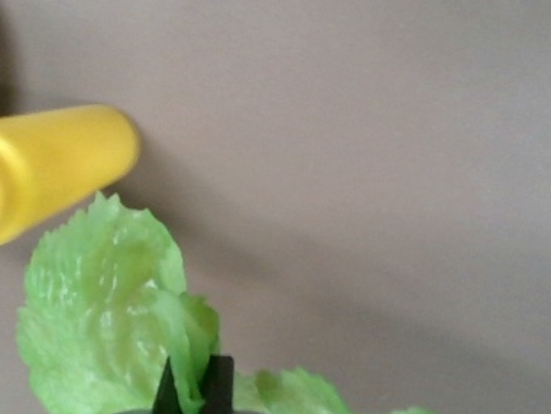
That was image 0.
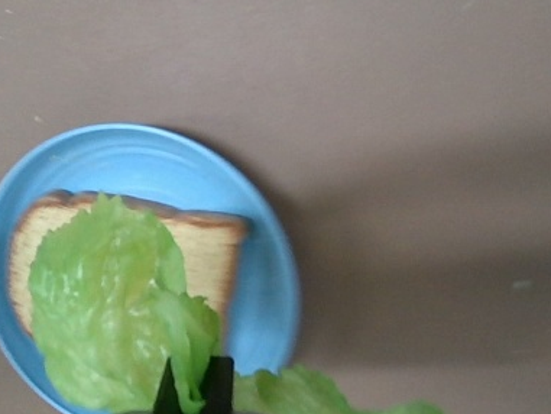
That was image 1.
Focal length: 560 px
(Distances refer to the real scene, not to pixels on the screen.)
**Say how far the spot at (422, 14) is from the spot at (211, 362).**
Roughly 23.0 cm.

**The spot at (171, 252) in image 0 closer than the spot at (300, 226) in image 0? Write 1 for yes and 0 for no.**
1

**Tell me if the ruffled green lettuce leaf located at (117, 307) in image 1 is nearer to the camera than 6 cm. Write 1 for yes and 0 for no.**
0

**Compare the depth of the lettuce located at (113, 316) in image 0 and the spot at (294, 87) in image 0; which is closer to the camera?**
That's the lettuce located at (113, 316) in image 0.

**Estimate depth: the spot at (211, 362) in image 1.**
That's 15.3 cm.

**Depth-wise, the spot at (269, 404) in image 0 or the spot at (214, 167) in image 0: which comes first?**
It looks like the spot at (269, 404) in image 0 is nearer.

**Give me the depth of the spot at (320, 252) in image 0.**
Approximately 32.3 cm.

